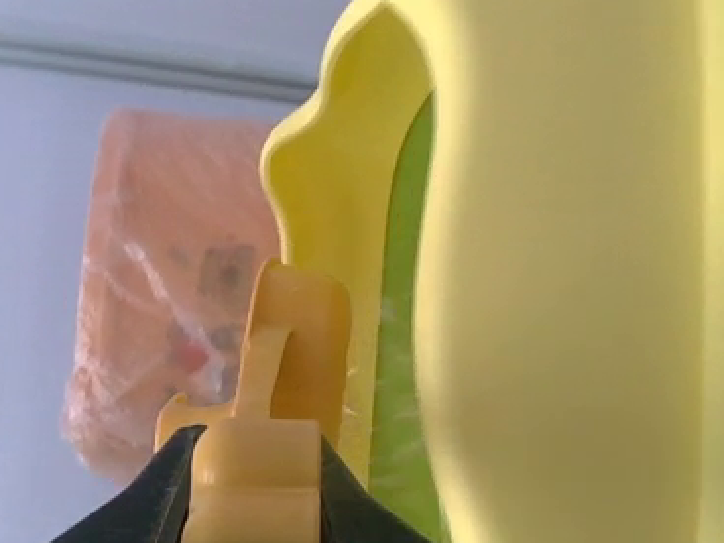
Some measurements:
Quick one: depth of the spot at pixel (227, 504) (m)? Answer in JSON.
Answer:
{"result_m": 0.102}
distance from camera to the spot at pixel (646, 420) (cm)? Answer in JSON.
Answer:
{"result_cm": 16.1}
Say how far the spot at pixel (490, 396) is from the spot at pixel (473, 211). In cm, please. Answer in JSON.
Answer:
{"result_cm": 4.0}
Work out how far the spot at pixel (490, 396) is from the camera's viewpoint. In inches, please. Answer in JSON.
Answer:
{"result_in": 6.5}
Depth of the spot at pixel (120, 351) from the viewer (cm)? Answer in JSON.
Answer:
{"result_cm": 39.8}
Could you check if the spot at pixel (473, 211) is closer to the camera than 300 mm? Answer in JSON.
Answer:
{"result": true}
